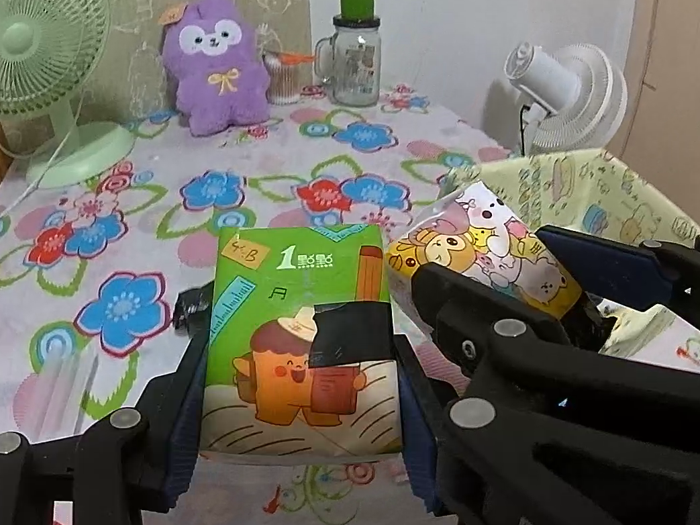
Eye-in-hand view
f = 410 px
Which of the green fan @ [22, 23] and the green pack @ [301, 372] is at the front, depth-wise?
The green pack.
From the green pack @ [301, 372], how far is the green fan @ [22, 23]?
Around 44.3 centimetres.
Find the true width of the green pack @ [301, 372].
Around 4.7 centimetres.
